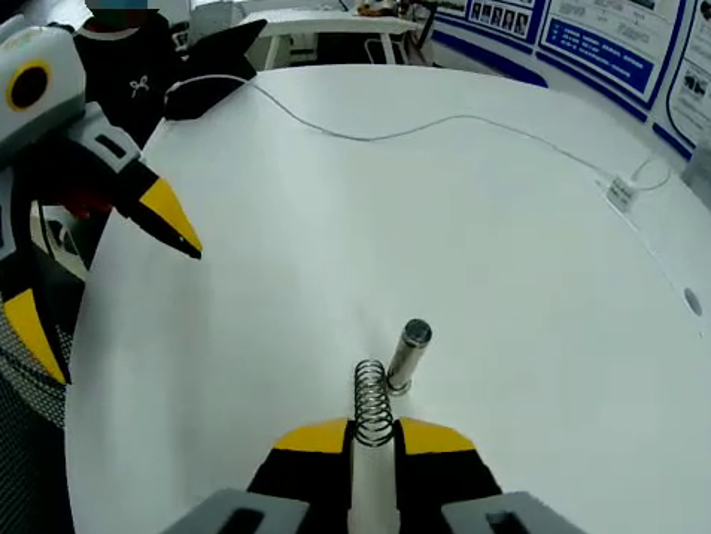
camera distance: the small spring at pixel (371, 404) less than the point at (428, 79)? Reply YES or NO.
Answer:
YES
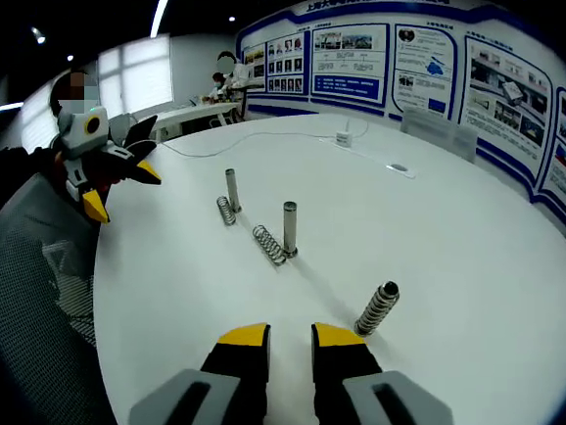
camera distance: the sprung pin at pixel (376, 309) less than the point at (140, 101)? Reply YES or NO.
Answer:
YES
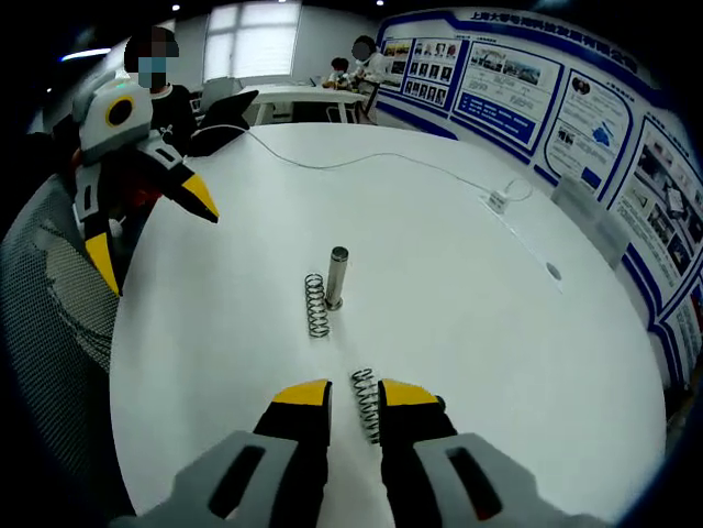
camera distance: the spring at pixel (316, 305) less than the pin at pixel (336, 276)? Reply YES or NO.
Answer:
NO
